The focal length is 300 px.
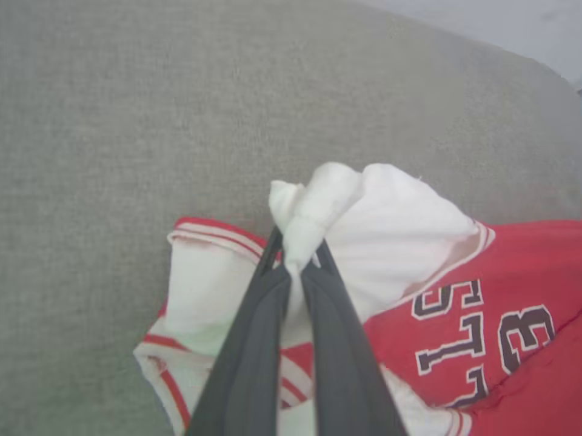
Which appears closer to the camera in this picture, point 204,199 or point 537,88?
point 204,199

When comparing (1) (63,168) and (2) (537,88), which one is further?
(2) (537,88)

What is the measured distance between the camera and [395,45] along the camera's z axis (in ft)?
0.979

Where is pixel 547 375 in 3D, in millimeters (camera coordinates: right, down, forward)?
(192, 119, 211)

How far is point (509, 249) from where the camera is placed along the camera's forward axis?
0.670ft

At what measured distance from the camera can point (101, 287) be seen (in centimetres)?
14.2

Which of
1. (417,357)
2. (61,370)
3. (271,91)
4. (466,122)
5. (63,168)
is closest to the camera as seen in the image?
(61,370)

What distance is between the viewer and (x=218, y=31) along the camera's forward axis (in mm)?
224

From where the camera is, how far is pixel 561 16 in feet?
1.813

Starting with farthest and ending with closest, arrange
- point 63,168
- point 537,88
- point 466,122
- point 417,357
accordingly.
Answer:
point 537,88 → point 466,122 → point 417,357 → point 63,168

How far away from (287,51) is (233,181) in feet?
0.437

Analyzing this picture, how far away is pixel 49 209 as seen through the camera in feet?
0.479

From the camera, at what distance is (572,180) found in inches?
12.91

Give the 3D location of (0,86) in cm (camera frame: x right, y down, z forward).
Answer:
(-15.7, -7.1, 15.9)

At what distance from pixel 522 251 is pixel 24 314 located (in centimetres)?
29.5

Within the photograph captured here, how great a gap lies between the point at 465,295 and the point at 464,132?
0.533ft

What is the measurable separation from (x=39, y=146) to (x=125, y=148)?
0.131 feet

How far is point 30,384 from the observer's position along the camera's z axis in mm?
123

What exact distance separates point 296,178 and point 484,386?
19.0 centimetres

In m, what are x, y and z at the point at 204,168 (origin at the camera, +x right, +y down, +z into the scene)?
(-0.051, -0.030, 0.178)

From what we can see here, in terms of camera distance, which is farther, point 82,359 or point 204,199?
point 204,199

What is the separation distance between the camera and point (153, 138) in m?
0.175
